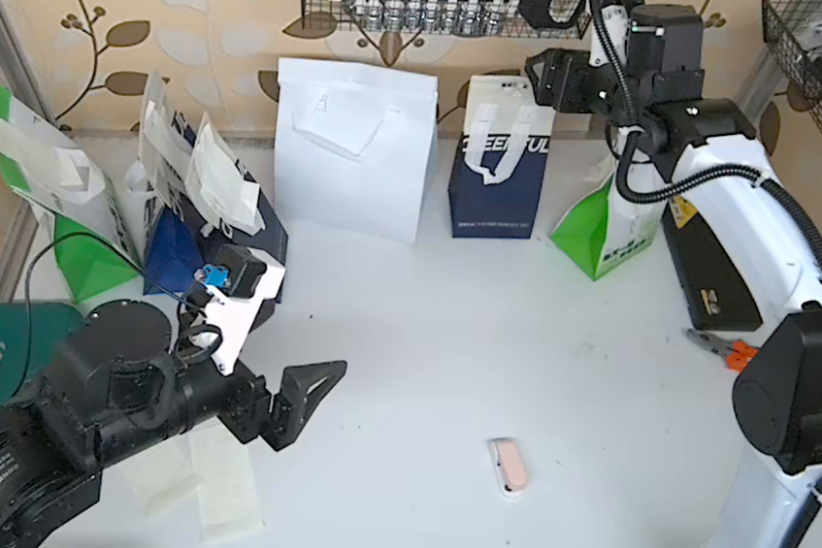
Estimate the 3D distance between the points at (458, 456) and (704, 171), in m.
0.466
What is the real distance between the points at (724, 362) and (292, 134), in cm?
66.9
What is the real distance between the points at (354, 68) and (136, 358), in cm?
64.0
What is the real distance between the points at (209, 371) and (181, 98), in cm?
75.2
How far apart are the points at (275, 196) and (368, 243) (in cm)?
16.2
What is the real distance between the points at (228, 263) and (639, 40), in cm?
44.4
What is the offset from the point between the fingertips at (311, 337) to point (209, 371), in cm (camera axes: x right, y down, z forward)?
-7.2, 1.0, -9.2
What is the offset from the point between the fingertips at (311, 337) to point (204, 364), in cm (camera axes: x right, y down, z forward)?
-7.6, 0.4, -9.1
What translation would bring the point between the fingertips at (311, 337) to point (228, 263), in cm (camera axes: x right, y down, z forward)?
-5.5, -7.4, -11.0
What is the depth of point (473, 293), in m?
1.067
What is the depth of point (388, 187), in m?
1.017
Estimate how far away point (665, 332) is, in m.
0.981
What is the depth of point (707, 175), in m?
0.587
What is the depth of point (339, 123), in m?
1.025
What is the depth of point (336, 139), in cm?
103.2
